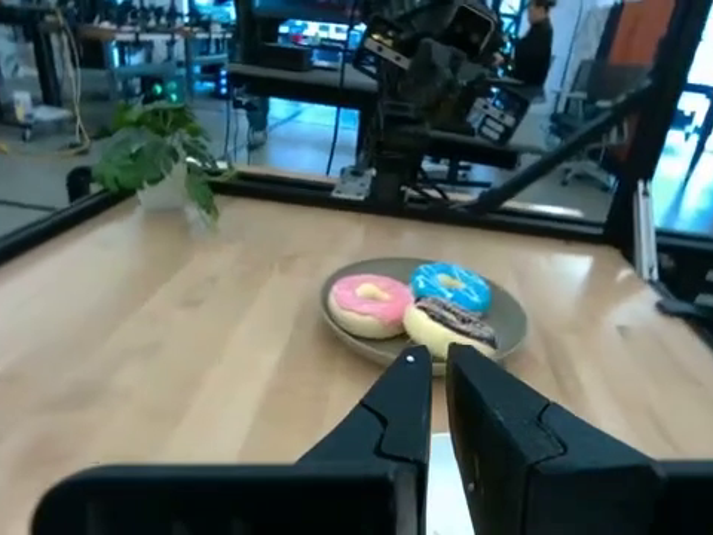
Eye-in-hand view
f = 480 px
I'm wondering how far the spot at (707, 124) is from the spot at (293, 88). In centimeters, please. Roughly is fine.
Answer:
Around 385 cm, point to point.
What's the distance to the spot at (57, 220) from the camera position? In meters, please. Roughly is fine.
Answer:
The spot at (57, 220) sits about 0.58 m away.
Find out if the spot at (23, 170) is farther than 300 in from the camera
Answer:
No.
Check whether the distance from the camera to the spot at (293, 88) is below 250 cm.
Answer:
Yes.
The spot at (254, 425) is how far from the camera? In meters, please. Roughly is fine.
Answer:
The depth is 0.33 m.
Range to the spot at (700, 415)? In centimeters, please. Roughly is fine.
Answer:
I'd estimate 38 cm.
